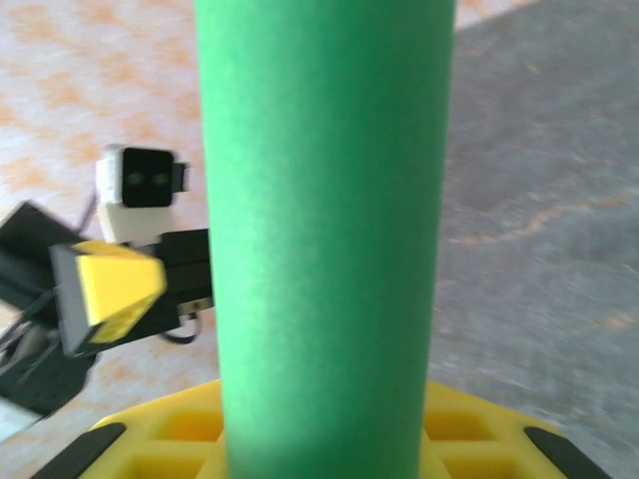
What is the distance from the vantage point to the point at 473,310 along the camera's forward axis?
389 mm

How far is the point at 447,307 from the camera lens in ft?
1.372

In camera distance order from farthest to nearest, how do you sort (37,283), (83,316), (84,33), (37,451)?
(37,451)
(84,33)
(37,283)
(83,316)

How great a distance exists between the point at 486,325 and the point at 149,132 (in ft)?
1.998

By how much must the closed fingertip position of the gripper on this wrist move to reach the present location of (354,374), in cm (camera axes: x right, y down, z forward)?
(0.3, -1.9, -4.7)

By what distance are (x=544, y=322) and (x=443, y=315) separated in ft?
0.355

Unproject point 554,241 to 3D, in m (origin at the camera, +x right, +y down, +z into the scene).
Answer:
(0.206, 0.005, 0.346)

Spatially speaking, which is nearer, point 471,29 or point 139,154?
point 139,154

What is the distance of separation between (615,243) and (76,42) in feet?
2.486

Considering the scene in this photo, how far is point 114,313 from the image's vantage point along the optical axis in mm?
188

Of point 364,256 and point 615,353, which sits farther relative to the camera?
point 615,353

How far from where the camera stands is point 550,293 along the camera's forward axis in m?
0.332

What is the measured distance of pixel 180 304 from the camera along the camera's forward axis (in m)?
0.279

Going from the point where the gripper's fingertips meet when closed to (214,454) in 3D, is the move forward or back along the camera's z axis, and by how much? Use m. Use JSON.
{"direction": "back", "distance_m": 0.037}

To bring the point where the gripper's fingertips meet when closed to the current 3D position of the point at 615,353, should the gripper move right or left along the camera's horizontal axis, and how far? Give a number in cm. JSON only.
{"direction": "right", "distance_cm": 21.0}

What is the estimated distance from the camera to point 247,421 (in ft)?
0.163

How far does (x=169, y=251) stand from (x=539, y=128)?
378 millimetres

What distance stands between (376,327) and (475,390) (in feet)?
1.189

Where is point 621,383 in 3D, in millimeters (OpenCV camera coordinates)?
(208, 103, 270)

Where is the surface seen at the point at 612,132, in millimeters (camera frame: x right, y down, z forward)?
(252, -91, 338)

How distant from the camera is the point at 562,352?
30.8 cm

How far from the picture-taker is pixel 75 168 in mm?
634

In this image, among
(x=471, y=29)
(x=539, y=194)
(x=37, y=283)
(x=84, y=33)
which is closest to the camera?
(x=37, y=283)

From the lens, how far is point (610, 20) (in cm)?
37.9

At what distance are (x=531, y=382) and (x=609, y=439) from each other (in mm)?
62

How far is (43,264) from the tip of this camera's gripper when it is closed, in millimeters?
277

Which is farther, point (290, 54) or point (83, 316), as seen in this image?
point (83, 316)
